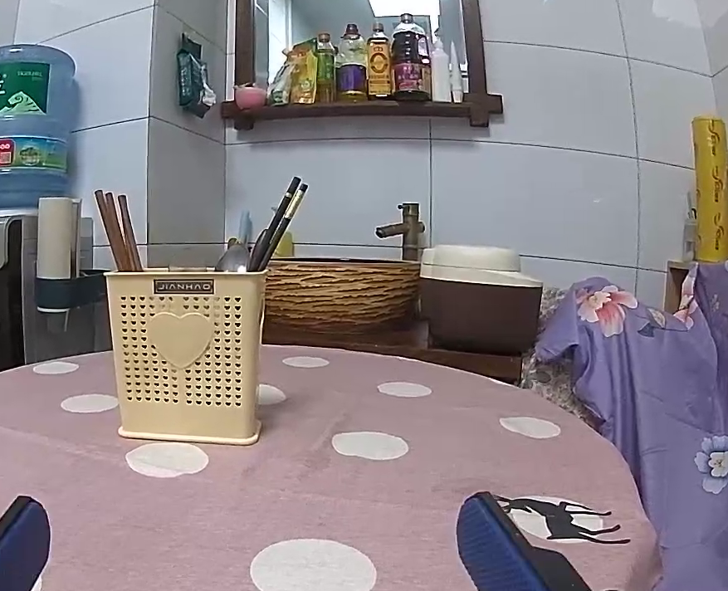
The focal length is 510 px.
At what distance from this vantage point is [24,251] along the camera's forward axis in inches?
33.45

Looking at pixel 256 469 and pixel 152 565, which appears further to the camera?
pixel 256 469

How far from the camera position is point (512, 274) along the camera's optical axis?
86.9cm

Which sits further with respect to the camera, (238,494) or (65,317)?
(65,317)

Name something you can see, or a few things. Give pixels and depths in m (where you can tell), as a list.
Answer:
- utensil holder (187, 358): 0.420 m
- spoon (235, 256)

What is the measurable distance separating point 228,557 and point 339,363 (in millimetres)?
523

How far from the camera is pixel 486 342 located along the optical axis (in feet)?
2.911

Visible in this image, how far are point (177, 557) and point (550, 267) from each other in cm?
124.6

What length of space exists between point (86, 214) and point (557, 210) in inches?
46.92

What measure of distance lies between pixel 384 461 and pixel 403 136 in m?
1.091

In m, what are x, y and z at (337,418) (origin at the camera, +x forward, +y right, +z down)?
(0.519, -0.026, 0.127)

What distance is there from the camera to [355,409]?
554 millimetres

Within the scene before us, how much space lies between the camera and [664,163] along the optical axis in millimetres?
1220

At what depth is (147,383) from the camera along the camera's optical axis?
423 millimetres

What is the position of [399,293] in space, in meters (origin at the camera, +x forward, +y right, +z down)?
(1.034, 0.072, -0.005)

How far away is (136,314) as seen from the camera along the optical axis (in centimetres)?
41.0

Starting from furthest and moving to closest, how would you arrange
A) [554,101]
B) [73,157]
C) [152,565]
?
1. [554,101]
2. [73,157]
3. [152,565]

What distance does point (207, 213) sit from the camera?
1.343 meters
